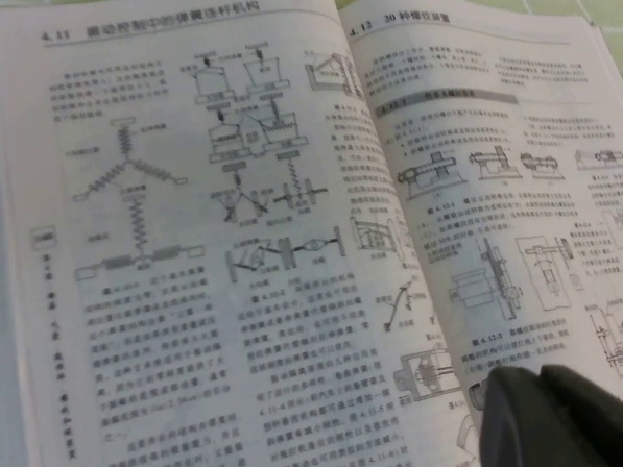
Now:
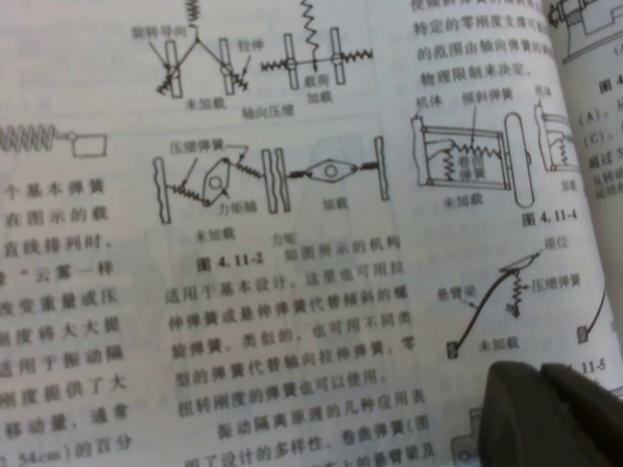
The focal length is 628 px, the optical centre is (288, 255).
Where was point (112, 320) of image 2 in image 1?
[214, 331]
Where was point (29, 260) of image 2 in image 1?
[174, 308]
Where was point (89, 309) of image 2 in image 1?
[202, 327]
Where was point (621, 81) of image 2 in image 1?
[438, 209]
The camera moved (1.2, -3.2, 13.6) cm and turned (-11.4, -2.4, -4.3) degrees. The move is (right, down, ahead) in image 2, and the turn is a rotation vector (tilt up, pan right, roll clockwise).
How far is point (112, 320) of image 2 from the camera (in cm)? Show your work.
Same point in image 1: (214, 331)
Lens distortion: small
With the camera's turn undone = (214, 331) rotated by (11.4, 2.4, 4.3) degrees = (240, 201)
Disparity in x = 240 − 112 = 128 px
Pixels from centre = 240 − 288 = -48 px
Depth = (focal length × move right − pixels from centre × move ahead) / disparity = (628 × 1.2 − (-48) × 13.6) / 128 = (753.6 − (-652.8)) / 128 = 1406.4 / 128 = 11.0 cm
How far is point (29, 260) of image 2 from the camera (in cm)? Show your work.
Same point in image 1: (174, 308)
Lens distortion: small
With the camera's turn undone = (174, 308) rotated by (11.4, 2.4, 4.3) degrees = (202, 175)
Disparity in x = 202 − 29 = 173 px
Pixels from centre = 202 − 288 = -86 px
Depth = (focal length × move right − pixels from centre × move ahead) / disparity = (628 × 1.2 − (-86) × 13.6) / 173 = (753.6 − (-1169.6)) / 173 = 1923.2 / 173 = 11.1 cm
